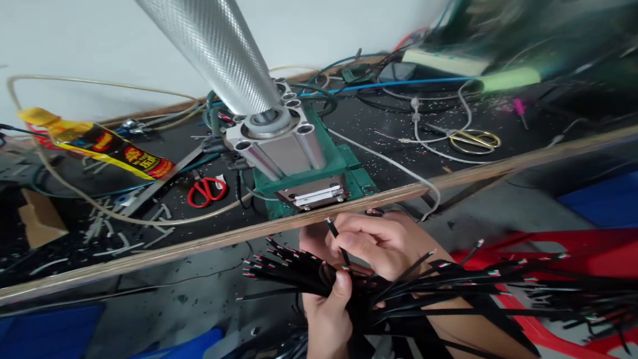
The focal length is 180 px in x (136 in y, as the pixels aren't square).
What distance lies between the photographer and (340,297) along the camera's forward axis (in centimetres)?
18.3

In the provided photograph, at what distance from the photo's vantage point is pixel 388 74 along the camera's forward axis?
496 millimetres

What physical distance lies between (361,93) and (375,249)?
0.533m

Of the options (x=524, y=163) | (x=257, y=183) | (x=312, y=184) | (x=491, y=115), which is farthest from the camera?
(x=491, y=115)

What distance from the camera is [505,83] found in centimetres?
39.6

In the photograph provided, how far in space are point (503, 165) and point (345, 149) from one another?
0.837 feet

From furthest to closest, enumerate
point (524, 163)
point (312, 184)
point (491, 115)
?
point (491, 115) > point (524, 163) > point (312, 184)

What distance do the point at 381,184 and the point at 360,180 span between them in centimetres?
4.3

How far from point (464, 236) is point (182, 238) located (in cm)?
110.5

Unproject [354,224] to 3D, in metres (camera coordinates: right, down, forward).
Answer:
(0.035, 0.059, 0.172)

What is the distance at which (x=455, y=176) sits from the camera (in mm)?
269

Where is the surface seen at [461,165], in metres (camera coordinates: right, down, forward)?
(0.246, -0.031, 0.297)

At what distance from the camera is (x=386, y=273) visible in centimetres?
16.0

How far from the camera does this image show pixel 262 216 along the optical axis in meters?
0.323

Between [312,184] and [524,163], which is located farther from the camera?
[524,163]

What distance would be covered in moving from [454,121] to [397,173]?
216 millimetres

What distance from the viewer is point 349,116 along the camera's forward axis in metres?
0.438

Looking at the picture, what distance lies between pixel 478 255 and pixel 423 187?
2.145 ft

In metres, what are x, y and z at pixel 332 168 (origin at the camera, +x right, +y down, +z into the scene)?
(0.012, -0.012, 0.149)

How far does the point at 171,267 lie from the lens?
1054 millimetres

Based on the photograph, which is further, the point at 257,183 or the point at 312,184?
the point at 312,184

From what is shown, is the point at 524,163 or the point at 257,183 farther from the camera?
the point at 524,163

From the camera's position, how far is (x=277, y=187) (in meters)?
0.154
